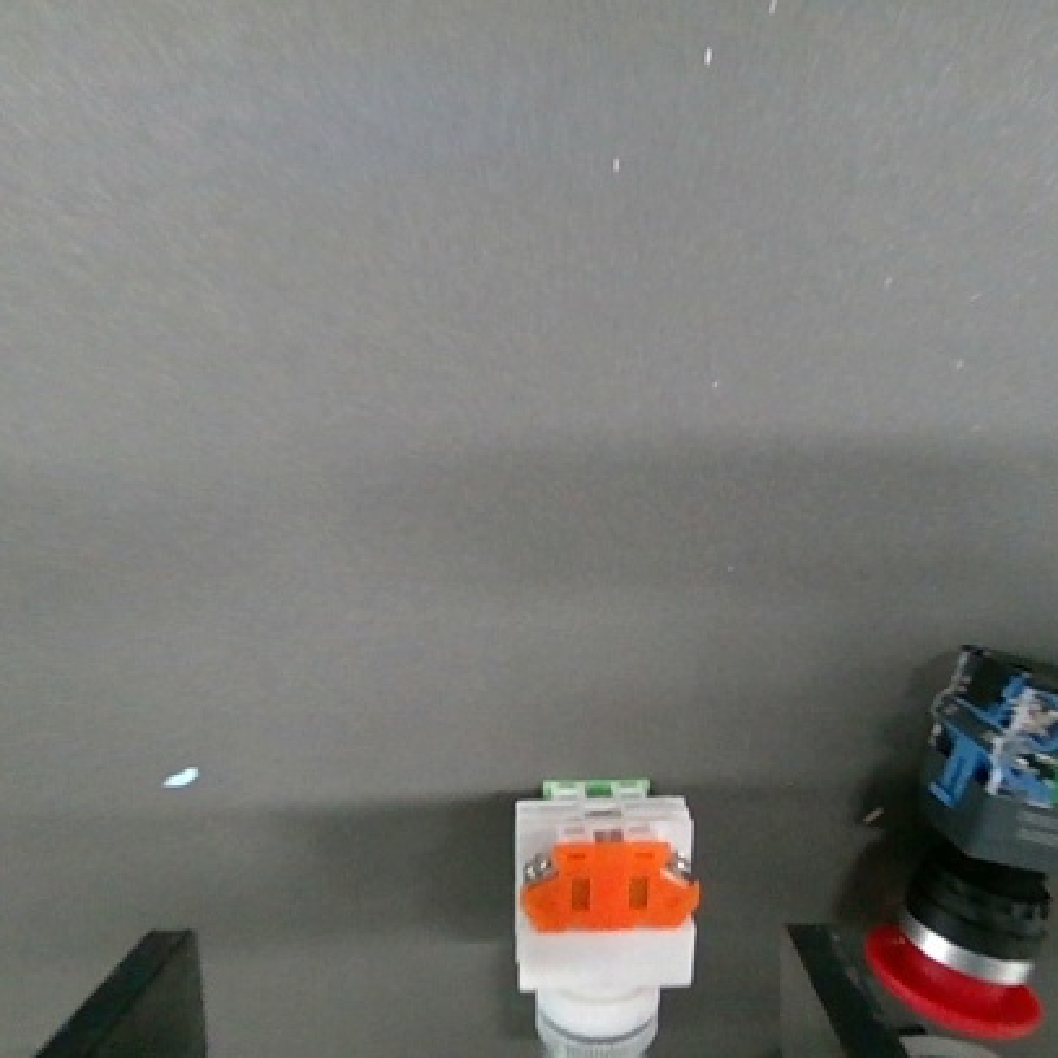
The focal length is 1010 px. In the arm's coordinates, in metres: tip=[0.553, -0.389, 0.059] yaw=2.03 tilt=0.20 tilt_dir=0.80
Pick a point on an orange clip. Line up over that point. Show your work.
Orange clip: pixel (609, 887)
Spot straight below the gripper: (492, 815)
Offset right in the image ≈ 0.023 m
Offset up in the image ≈ -0.003 m
Image right, in the arm's axes = (cos(yaw), sin(yaw)) = (cos(2.03), sin(2.03)) = (-0.443, 0.896)
Image up, in the arm's axes = (-sin(yaw), cos(yaw)) = (-0.896, -0.443)
Move = offset right × image right + offset up × image up = 0.023 × (-0.443, 0.896) + (-0.003) × (-0.896, -0.443) = (-0.008, 0.022) m
New position = tip + move = (0.553, -0.389) + (-0.008, 0.022) = (0.545, -0.367) m
Length of the move = √((-0.008)² + 0.022²) = 0.023 m
Lined up to begin with (within 0.02 m)? 0.023 ≥ 0.02, so no
